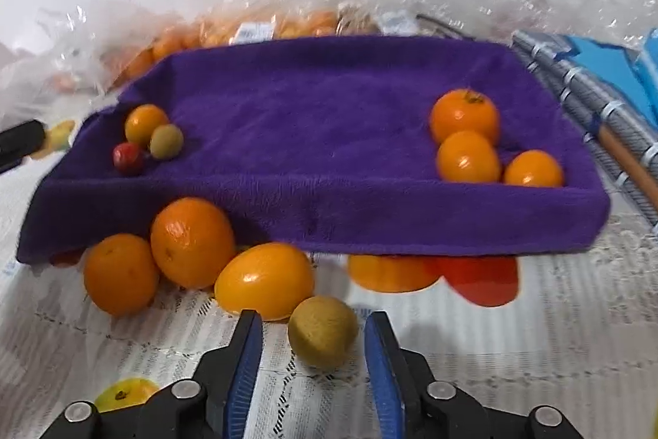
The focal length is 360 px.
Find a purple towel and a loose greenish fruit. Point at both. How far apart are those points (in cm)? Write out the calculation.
Purple towel: at (336, 111), depth ~ 25.7 cm
Loose greenish fruit: at (323, 339), depth ~ 12.1 cm
Offset across the image ~ 12.5 cm
Depth offset = 25.7 - 12.1 = 13.6 cm
Total distance = sqrt(offset across the image**2 + depth offset**2) = sqrt(12.5**2 + 13.6**2) = 18.5 cm
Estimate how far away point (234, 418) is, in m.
0.074
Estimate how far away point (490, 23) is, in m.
0.304
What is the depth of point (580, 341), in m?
0.123
